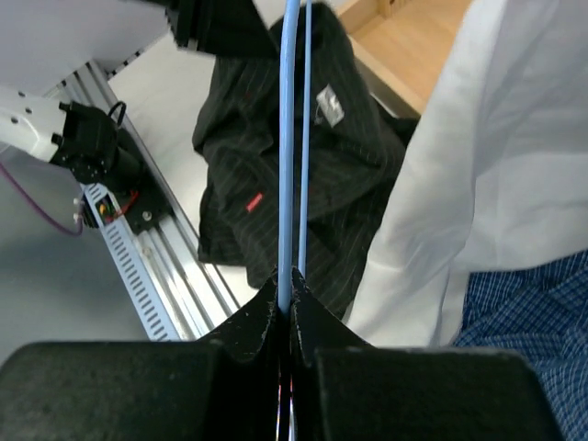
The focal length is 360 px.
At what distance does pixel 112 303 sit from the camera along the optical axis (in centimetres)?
52.0

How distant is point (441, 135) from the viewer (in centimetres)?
15.3

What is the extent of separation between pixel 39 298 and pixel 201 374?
0.661m

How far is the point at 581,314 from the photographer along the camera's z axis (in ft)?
1.097

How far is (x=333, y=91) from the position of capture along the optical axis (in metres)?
0.336

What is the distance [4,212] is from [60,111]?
326 millimetres

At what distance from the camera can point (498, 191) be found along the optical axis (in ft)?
1.092

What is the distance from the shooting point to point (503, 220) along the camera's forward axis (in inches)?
13.40

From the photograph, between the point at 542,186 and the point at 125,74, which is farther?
the point at 125,74

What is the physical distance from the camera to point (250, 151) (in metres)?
0.370

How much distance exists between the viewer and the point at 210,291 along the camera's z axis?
0.486 meters

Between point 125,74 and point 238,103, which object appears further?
point 125,74

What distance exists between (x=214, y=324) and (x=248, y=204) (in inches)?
6.83

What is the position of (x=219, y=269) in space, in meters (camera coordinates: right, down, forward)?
(-0.102, 0.063, 0.493)

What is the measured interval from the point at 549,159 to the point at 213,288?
1.317 ft

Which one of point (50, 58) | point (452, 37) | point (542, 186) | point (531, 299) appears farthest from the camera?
point (50, 58)

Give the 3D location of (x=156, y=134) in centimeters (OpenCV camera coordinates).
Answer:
(-23.0, -14.9, 60.1)
